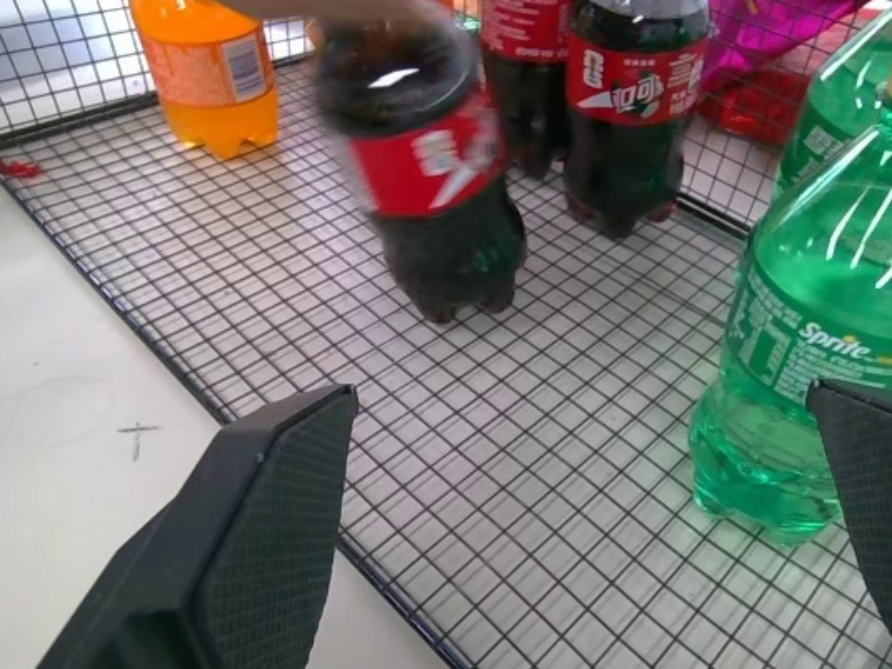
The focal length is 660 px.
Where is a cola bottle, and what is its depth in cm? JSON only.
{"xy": [639, 30], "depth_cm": 26.7}
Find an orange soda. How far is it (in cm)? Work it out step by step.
Position in the image: (205, 52)
Edge pixels: (152, 73), (263, 36)
Span in the image = √((263 - 152)² + (73 - 36)²) = 117 px
True span ≈ 5.9 cm
Distance from the camera = focal length × true span / span in the image = 660 × 5.9 / 117 = 33.3 cm
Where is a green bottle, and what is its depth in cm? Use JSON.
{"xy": [872, 277], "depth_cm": 15.2}
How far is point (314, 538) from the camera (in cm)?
8.1
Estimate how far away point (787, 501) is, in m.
0.216
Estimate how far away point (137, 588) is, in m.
0.057
